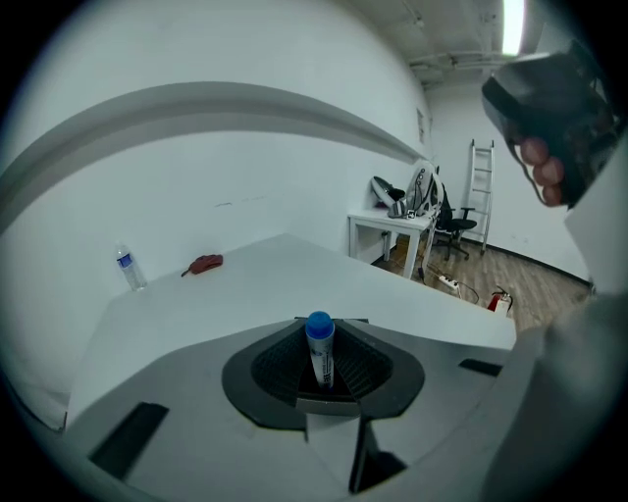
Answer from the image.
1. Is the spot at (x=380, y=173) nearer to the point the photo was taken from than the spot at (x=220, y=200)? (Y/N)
N
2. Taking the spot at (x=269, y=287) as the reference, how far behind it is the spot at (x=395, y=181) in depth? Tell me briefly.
Estimated 111.2 cm.
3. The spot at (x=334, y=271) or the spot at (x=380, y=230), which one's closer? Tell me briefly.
The spot at (x=334, y=271) is nearer.
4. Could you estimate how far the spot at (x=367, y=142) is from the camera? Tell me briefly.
102.9 cm.
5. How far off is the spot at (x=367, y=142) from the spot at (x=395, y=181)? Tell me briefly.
About 70.8 cm, straight-line.
